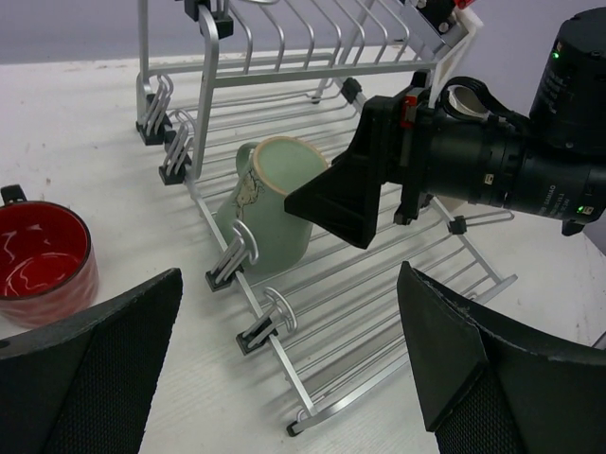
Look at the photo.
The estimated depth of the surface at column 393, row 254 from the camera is 20.3 inches.
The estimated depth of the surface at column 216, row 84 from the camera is 11.3 inches.
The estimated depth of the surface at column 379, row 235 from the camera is 20.7 inches.
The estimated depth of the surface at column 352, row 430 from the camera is 14.8 inches.
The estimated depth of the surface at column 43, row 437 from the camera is 2.9 inches.
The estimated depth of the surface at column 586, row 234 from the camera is 28.9 inches.
